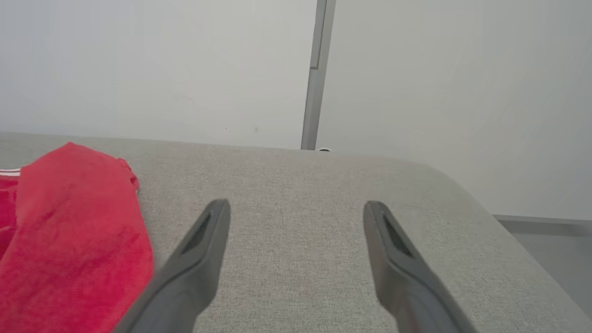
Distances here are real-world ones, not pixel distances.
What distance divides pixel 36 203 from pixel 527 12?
0.841 m

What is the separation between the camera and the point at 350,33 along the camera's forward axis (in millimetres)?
648

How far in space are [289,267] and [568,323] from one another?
0.793 ft

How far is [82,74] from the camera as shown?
622mm

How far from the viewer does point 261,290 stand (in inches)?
10.49

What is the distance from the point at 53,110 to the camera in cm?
64.8

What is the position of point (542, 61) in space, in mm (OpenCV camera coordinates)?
(531, -225, 714)

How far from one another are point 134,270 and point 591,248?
1.335m

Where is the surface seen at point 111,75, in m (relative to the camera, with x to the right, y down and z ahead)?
(-0.349, -0.172, 0.629)

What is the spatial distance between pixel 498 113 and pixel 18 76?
0.991 metres

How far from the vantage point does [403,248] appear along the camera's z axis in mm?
86

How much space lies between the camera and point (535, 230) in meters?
1.044

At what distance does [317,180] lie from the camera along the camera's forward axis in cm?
42.7

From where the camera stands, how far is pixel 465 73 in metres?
0.712

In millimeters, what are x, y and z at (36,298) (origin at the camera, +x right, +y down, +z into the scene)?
(-146, 74, 189)

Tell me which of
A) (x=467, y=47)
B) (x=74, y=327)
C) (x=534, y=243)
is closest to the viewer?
(x=74, y=327)

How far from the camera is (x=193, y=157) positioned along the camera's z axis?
43.4cm

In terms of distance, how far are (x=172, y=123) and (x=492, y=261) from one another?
1.957ft

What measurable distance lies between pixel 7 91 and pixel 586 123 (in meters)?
1.260

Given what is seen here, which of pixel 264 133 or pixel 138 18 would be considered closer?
pixel 138 18

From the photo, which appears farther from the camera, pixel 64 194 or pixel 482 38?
pixel 482 38

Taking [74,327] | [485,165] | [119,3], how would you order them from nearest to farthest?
[74,327] → [119,3] → [485,165]
